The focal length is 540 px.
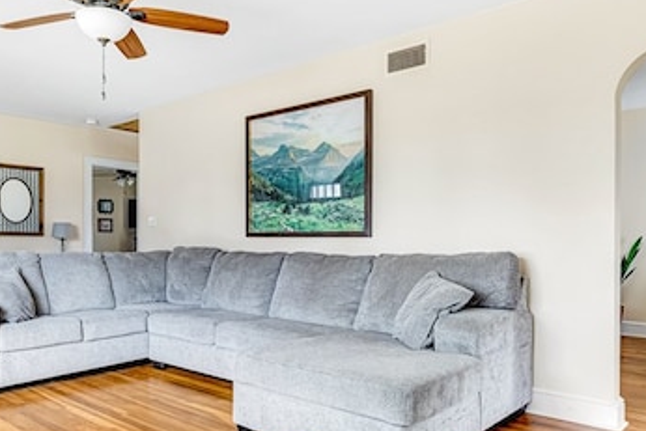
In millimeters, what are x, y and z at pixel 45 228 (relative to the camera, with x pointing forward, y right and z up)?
(6248, -3374, -158)

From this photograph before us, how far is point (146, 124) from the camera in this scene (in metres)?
6.02

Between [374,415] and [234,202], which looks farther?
[234,202]

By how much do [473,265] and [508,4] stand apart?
1609 mm

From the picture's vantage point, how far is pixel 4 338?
3342mm

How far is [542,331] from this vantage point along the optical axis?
11.1ft

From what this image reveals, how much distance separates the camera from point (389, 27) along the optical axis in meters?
3.88

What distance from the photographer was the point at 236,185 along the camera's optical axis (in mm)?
5122

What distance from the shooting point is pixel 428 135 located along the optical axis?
3.89 m

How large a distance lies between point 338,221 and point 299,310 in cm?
83

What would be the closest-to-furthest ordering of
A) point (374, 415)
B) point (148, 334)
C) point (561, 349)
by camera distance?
point (374, 415)
point (561, 349)
point (148, 334)

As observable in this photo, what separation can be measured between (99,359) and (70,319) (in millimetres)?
381

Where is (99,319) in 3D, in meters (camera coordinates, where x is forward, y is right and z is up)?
(3.91, -1.70, -0.80)

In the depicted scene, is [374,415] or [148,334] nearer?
[374,415]

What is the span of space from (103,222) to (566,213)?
820 centimetres

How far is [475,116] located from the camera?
369 centimetres

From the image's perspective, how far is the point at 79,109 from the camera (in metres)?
5.87

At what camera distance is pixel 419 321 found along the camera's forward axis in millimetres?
2929

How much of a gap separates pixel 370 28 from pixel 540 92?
121cm

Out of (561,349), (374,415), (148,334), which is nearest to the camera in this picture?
(374,415)

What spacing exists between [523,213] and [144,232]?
4117 millimetres

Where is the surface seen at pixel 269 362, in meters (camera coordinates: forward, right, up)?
(2.59, -0.27, -0.72)
